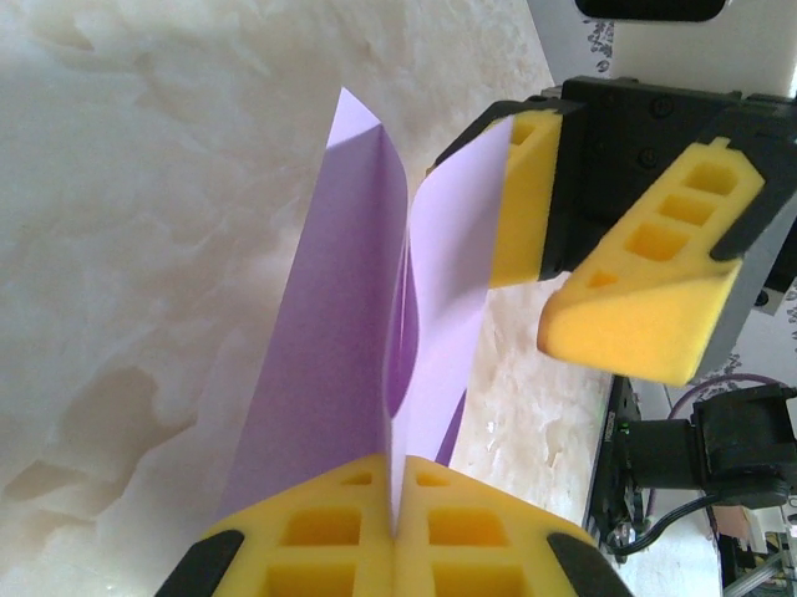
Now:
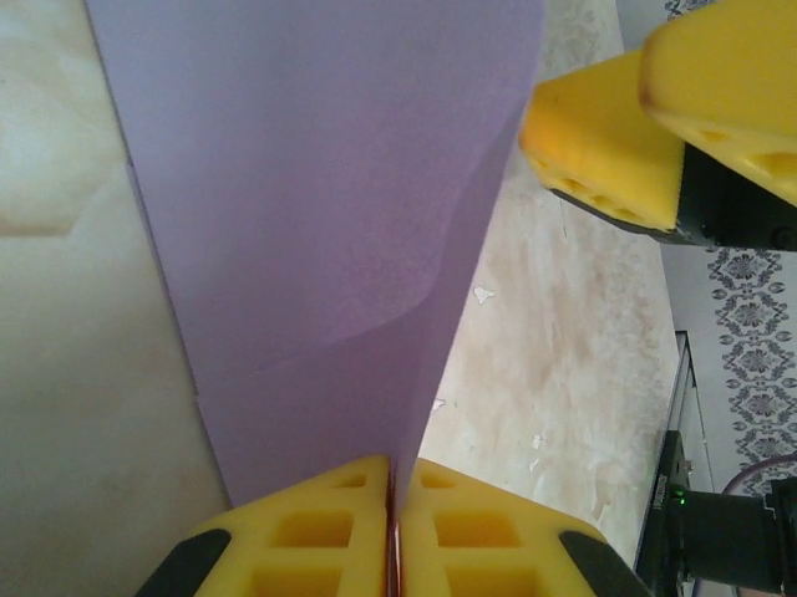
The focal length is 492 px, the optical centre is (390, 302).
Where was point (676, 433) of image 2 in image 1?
[622, 375]
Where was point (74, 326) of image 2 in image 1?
[209, 465]
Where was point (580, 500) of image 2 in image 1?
[534, 456]
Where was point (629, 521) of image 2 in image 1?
[582, 458]
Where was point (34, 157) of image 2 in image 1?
[173, 387]
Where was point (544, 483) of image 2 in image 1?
[501, 455]
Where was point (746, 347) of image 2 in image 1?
hidden
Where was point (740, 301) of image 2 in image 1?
hidden
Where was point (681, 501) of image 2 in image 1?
[627, 432]
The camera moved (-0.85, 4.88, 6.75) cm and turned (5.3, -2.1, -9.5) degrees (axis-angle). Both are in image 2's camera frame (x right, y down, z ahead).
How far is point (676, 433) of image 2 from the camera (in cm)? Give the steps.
Same point in image 1: (622, 375)
Lens distortion: small
With the camera's turn undone = (622, 375) rotated by (-5.3, 2.1, 9.5) degrees = (630, 465)
Shift in x = 630 - 676 = -46 px
Pixels from centre = 630 - 390 = 240 px
Depth = (focal length * move right - pixels from centre * move ahead) / shift = (492 * (-0.85) - 240 * 6.75) / (-46) = (-418.2 - 1620) / (-46) = -2038.2 / (-46) = 44.3 cm
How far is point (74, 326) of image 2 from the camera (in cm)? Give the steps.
Same point in image 1: (209, 465)
Lens distortion: small
With the camera's turn undone = (209, 465) rotated by (-5.3, 2.1, 9.5) degrees = (195, 483)
Shift in y = 483 - 326 = 157 px
Pixels from centre = 483 - 302 = 181 px
Depth = (focal length * move down - pixels from centre * move ahead) / shift = (492 * 4.88 - 181 * 6.75) / 157 = (2400.96 - 1221.75) / 157 = 1179.21 / 157 = 7.5 cm
